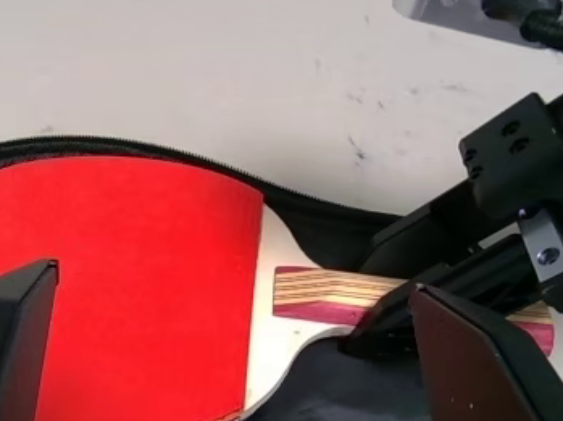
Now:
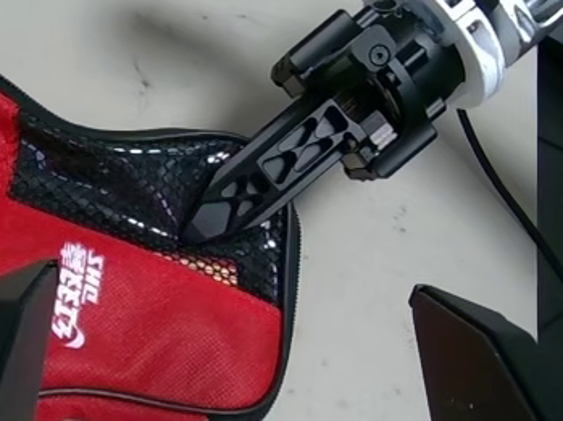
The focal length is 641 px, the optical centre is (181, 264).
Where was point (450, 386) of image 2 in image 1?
on the gripper
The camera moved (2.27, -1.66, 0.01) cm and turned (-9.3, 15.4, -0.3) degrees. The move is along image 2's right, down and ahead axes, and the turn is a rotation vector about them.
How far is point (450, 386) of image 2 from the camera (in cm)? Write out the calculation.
Match in image 1: it moves with the camera, so can't triangulate
Depth ≈ 11.0 cm
